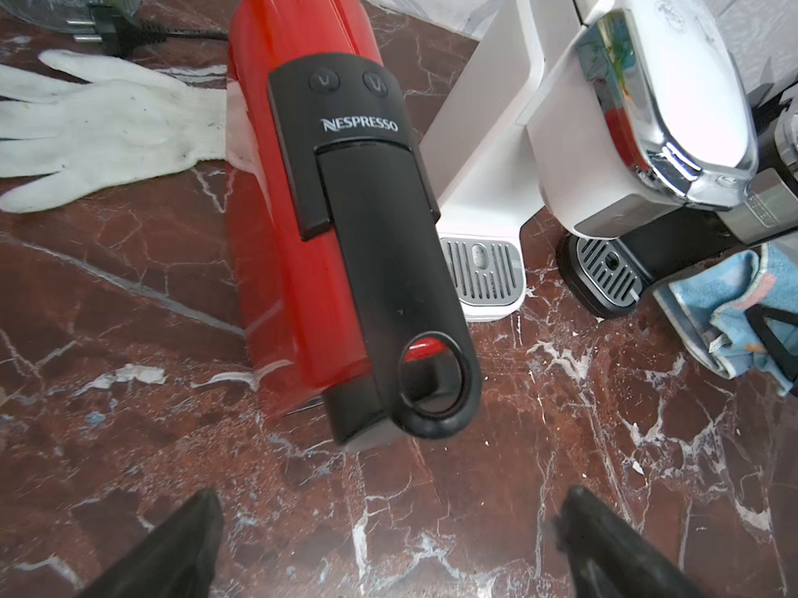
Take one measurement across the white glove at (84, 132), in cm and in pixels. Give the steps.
Physical size ≈ 12.4 cm
Opposite edges: (72, 52), (93, 192)
Size in the image = √((93 - 72)² + (192 - 52)²) = 142 px
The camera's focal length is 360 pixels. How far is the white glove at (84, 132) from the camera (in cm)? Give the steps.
Distance from the camera = focal length × physical size / size in the image = 360 × 12.4 / 142 = 31.4 cm
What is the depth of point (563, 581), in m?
0.329
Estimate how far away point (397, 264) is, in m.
0.132
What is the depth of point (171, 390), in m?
0.269
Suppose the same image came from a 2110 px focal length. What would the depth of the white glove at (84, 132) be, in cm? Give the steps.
Distance from the camera = focal length × physical size / size in the image = 2110 × 12.4 / 142 = 184.3 cm
